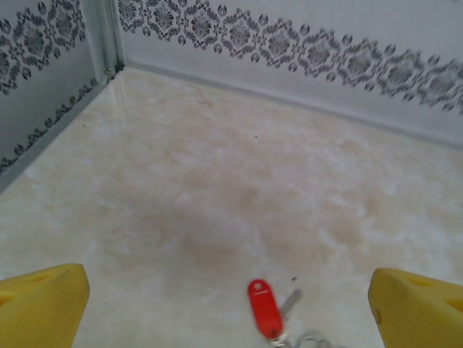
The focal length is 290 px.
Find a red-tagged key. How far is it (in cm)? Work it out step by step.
Position in the image: (265, 311)
Edge pixels: (253, 312), (276, 305)
Size in pixels = sqrt((276 - 253)^2 + (312 - 305)^2) = 24 px
Real size: about 2.1 cm
Distance = focal length * real size / size in pixels = 290 * 2.1 / 24 = 25.4 cm
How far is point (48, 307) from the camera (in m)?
0.08
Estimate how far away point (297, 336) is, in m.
0.23
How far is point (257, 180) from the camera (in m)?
0.34
